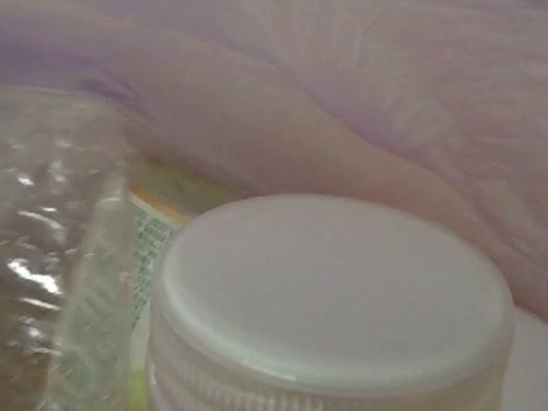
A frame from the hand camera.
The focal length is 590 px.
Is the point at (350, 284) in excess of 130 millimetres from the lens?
Nope
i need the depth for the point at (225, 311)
59 millimetres
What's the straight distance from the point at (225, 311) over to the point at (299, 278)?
10 millimetres
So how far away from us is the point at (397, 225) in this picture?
75 millimetres
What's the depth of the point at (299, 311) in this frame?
59 millimetres
